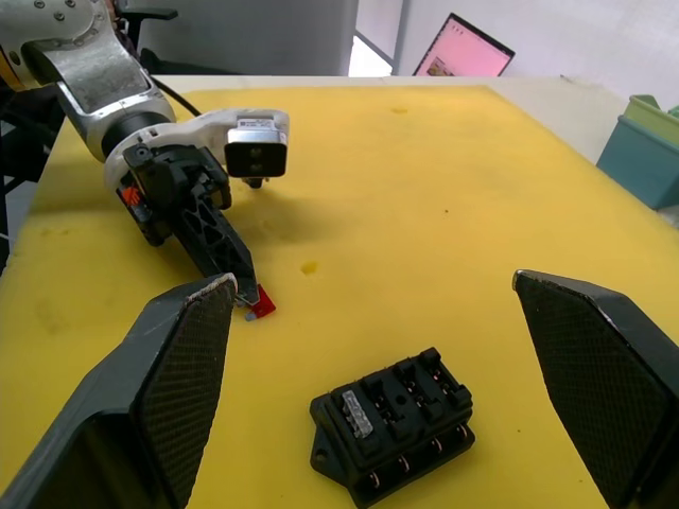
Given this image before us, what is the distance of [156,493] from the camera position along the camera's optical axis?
64 millimetres

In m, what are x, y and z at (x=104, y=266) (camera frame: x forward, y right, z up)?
(0.256, -0.146, -0.009)

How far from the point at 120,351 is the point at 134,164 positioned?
0.664ft

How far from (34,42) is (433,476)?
34.2cm

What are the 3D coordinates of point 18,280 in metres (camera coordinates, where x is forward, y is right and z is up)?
(0.244, -0.191, -0.017)

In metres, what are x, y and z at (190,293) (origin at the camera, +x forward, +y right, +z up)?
(0.080, -0.029, -0.008)

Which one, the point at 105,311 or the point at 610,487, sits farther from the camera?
the point at 105,311

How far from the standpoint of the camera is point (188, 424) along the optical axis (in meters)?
0.071

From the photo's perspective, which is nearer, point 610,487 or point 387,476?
point 610,487

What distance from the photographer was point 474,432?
0.201 meters

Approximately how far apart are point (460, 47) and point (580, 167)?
0.720 m

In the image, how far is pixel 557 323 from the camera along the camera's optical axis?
3.36 inches

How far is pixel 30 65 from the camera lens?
0.892ft

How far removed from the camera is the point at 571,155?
1.531ft

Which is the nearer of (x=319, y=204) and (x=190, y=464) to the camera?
(x=190, y=464)

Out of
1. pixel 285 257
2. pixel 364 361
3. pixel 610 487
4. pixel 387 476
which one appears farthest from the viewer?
pixel 285 257

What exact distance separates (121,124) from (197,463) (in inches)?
10.14

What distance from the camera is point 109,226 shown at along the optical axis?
0.933 feet

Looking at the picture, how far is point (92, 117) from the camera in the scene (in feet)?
0.876

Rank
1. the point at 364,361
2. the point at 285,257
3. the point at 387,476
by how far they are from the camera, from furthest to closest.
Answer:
the point at 285,257 → the point at 364,361 → the point at 387,476

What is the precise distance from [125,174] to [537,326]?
0.252 metres

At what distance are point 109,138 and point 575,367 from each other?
291 mm

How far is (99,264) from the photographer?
25.6 centimetres
